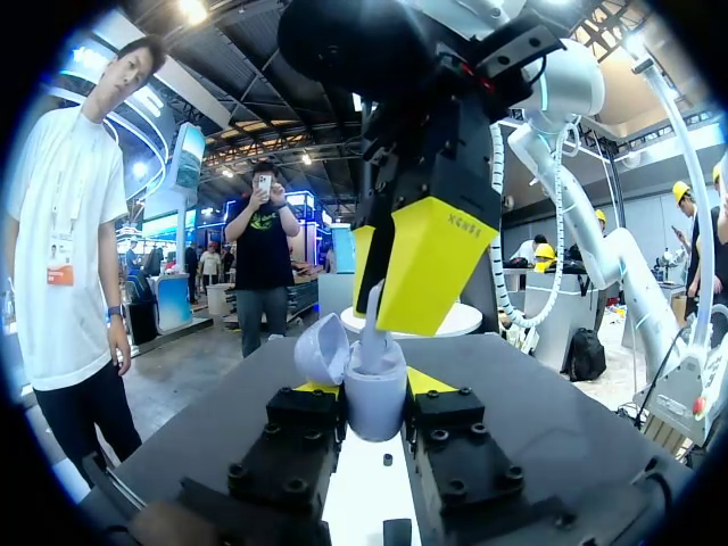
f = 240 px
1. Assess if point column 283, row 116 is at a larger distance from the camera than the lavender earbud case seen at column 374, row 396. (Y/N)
Y
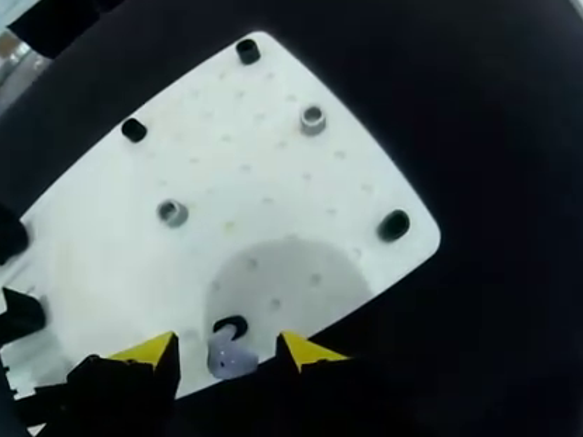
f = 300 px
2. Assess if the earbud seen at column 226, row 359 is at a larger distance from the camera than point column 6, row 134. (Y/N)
N
